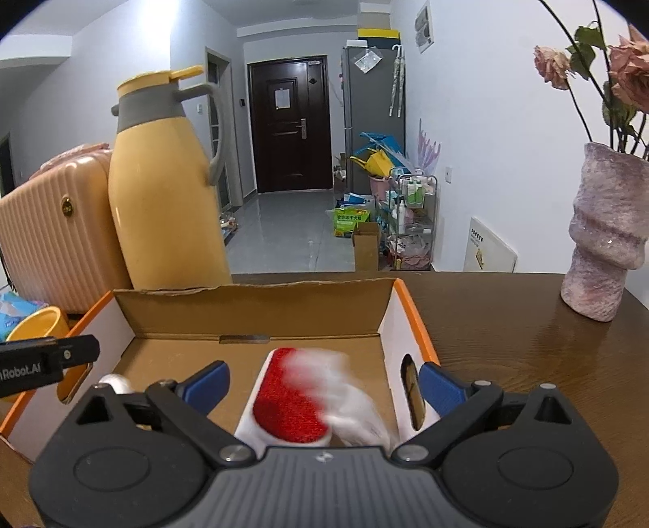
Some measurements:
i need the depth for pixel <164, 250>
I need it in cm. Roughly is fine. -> Close to 31 centimeters.
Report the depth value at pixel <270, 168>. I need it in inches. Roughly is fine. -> Its depth is about 166 inches.
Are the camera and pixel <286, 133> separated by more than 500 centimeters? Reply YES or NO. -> NO
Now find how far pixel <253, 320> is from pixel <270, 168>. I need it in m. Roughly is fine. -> ~4.41 meters
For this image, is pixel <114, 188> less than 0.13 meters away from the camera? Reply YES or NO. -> NO
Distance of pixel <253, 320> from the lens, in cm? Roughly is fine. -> Around 31 centimeters.
